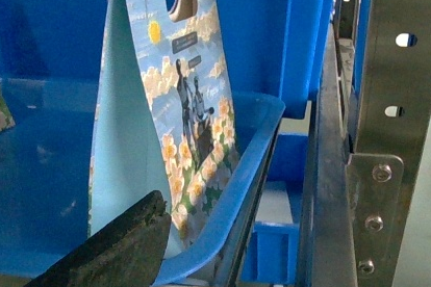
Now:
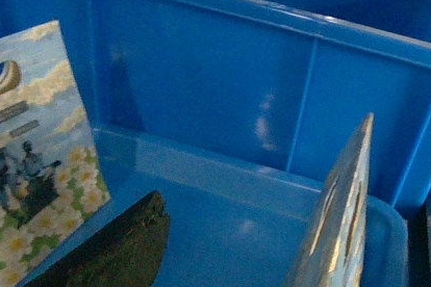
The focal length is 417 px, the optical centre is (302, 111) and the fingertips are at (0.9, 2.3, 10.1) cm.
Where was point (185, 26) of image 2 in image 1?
out of view
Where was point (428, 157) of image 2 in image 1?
[300, 48]
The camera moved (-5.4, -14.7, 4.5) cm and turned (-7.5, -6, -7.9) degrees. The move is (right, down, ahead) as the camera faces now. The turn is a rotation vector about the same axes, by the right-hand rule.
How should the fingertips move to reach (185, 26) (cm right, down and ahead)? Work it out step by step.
In image 1: out of view, so can't triangulate
Depth by eye ~ 33.3 cm
Right of the camera = (x - centre x) * depth / focal length = (185 - 302) * 33.3 / 417 = -9.3 cm
Down from the camera = (y - centre y) * depth / focal length = (26 - 111) * 33.3 / 417 = -6.8 cm
Offset = (right, down, depth) - fingertips = (-9.3, -6.8, 33.3) - (0.9, 2.3, 10.1) = (-10.2, -9.1, 23.2) cm
If I closed now, would that point be between the fingertips? no
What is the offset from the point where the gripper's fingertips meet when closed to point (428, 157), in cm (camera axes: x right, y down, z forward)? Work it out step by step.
In image 1: (300, 48)
Lens distortion: small
Without the rotation = (300, 48) rotated by (7.5, 6, 7.9) degrees = (357, -6)
Disparity in y = -6 - 157 = -163 px
Pixels from centre = -6 - 111 = -117 px
Depth = (focal length * move down - pixels from centre * move ahead) / disparity = (417 * (-14.7) - (-117) * 4.5) / (-163) = (-6129.9 - (-526.5)) / (-163) = -5603.4 / (-163) = 34.4 cm
Right of the camera = (x - centre x) * depth / focal length = (428 - 302) * 34.4 / 417 = 10.4 cm
Down from the camera = (y - centre y) * depth / focal length = (157 - 111) * 34.4 / 417 = 3.8 cm
Offset = (right, down, depth) - fingertips = (10.4, 3.8, 34.4) - (0.9, 2.3, 10.1) = (9.5, 1.5, 24.3) cm
If I closed now, would that point be between the fingertips? no
